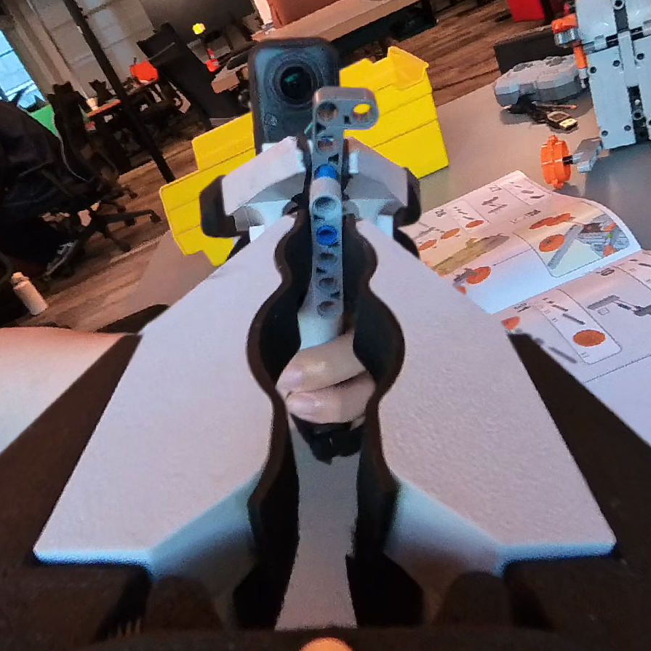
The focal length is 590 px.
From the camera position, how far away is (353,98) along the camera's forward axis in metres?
0.130

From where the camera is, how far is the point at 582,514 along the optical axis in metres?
0.069

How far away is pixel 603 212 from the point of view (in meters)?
0.348

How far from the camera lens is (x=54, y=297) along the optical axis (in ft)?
11.442

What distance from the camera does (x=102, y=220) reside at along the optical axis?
3821mm

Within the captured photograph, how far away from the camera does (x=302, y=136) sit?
0.513 ft

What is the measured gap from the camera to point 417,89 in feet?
1.710

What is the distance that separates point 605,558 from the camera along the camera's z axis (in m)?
0.066

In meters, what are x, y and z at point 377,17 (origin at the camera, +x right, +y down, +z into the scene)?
(0.151, -0.890, 1.589)

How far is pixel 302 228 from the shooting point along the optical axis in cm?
12.5
